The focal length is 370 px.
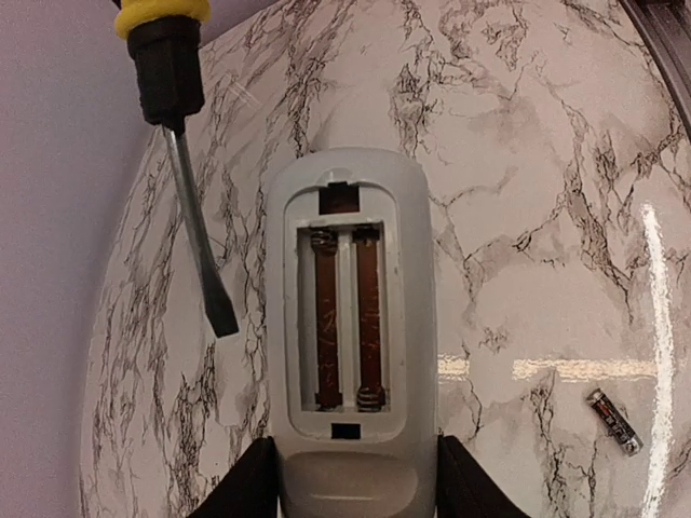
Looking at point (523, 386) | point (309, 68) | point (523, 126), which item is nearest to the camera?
point (523, 386)

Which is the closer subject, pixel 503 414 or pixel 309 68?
pixel 503 414

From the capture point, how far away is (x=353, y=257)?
0.293 ft

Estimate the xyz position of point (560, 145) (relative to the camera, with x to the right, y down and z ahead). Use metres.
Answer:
(0.138, -0.080, 0.205)

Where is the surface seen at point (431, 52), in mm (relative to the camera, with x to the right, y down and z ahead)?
(72, -195, 288)

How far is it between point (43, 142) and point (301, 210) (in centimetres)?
60.6

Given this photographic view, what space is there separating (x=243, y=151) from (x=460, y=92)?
0.784ft

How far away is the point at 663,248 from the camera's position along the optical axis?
155 mm

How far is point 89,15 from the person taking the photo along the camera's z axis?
0.445 metres

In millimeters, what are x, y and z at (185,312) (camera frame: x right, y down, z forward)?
(-170, 47, 345)

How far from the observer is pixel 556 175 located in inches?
7.95

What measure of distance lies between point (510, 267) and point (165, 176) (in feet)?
1.538

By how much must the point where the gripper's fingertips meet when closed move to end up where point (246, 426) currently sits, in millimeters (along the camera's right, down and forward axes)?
(-84, 74, 169)

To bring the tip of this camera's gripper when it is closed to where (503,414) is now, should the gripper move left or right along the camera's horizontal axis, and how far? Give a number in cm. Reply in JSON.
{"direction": "right", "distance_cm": 8.2}

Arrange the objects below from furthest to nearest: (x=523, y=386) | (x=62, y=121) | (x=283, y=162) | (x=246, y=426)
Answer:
(x=62, y=121)
(x=283, y=162)
(x=246, y=426)
(x=523, y=386)

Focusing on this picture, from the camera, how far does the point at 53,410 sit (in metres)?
0.406

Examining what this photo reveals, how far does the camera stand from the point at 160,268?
397 mm

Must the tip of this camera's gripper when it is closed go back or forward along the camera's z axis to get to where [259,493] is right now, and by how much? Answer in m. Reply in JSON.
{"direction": "back", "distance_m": 0.022}

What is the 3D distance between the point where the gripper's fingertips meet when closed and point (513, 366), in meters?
0.127

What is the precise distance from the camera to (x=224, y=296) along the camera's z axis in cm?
7.5

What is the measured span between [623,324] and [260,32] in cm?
59.3

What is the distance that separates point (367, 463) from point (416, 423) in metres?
0.015

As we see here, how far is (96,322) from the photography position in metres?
0.466

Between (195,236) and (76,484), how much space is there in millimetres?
637

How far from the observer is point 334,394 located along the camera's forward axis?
8.5 centimetres

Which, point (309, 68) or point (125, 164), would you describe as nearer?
point (309, 68)
